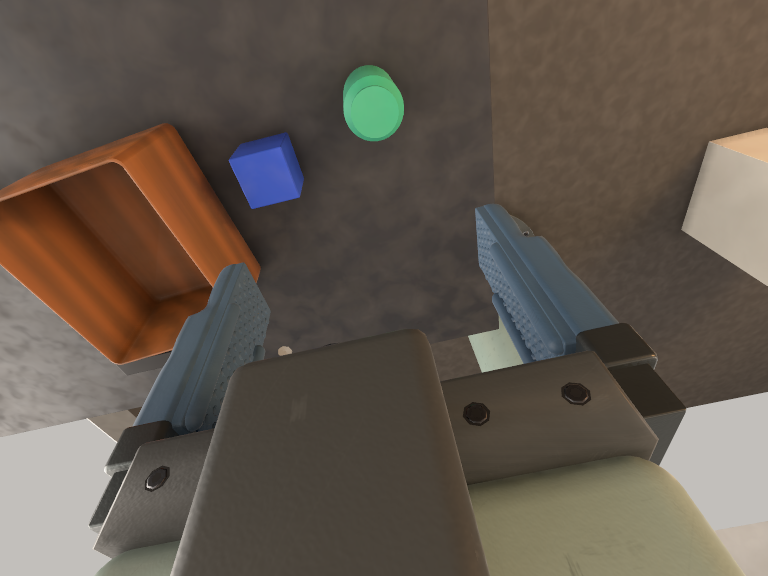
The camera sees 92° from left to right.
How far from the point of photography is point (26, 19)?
36.2cm

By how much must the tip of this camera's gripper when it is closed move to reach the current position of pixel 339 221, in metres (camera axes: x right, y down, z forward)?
(-0.055, -0.083, 0.364)

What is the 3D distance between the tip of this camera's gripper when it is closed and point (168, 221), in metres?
0.297

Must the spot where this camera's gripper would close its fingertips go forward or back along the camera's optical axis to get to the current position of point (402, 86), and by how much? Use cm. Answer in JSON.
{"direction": "forward", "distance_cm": 26.9}

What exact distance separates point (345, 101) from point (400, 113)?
5.5 cm

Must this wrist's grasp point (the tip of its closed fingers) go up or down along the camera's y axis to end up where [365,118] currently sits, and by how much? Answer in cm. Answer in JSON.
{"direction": "up", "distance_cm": 15.2}

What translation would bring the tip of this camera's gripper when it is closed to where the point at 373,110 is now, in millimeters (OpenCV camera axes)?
(-2, -158, 197)

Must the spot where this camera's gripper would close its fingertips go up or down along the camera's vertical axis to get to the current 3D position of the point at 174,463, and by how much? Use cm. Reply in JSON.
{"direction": "down", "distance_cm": 4.5}

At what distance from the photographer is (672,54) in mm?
1130

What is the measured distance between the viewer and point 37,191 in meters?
0.433

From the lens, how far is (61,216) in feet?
1.491

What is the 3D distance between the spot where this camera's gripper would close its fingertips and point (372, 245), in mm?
395

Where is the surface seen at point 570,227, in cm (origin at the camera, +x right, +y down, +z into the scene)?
(73.7, -23.9, 147.0)

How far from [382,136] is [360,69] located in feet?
0.290

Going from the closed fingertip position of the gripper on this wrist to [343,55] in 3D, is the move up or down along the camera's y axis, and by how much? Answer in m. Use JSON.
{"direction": "up", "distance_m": 0.242}

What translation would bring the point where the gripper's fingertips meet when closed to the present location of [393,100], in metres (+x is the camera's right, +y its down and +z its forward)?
(0.017, -0.166, 0.193)

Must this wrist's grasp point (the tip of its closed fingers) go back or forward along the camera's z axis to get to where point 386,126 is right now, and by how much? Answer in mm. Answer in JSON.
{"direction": "forward", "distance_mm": 206}

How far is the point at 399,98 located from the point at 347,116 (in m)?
0.053

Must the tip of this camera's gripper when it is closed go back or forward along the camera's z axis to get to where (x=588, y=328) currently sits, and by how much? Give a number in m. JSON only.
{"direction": "back", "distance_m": 0.070}

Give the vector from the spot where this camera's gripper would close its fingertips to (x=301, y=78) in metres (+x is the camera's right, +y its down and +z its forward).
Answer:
(-0.084, -0.222, 0.255)
